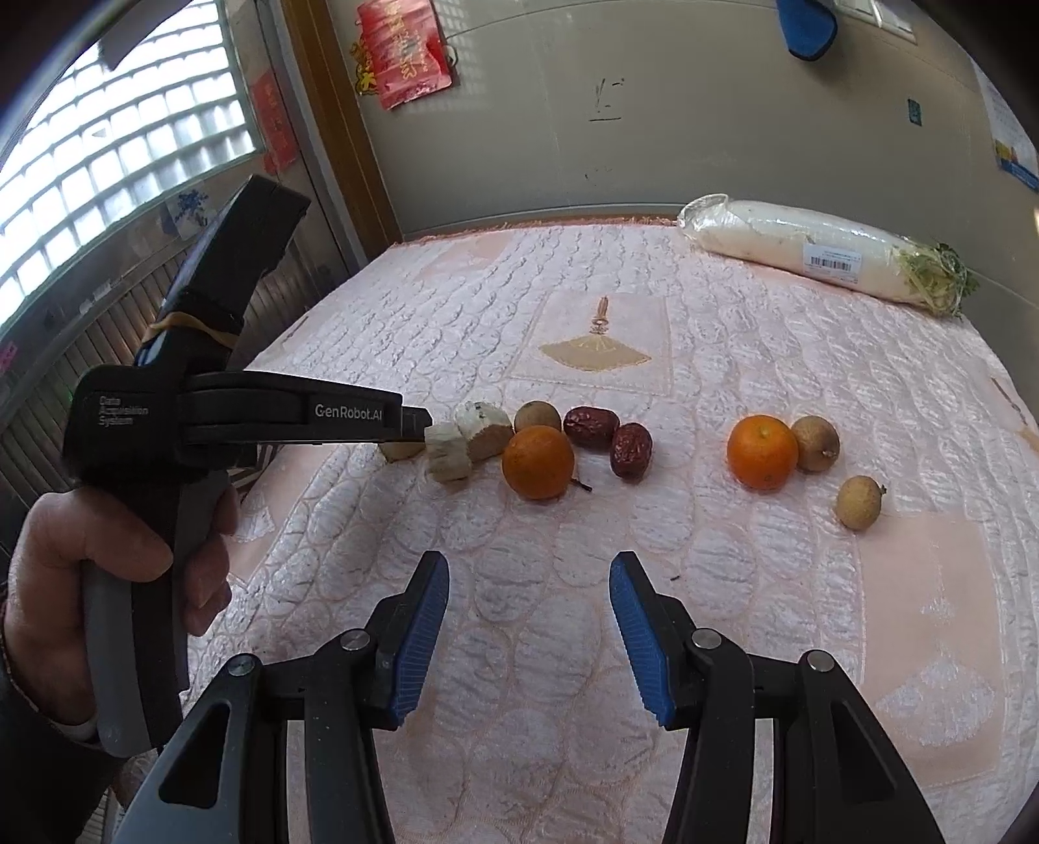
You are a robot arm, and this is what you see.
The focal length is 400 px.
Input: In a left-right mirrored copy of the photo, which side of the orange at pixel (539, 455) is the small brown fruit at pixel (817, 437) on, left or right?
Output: left
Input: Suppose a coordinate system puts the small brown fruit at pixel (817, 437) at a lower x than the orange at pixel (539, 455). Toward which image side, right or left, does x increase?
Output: left
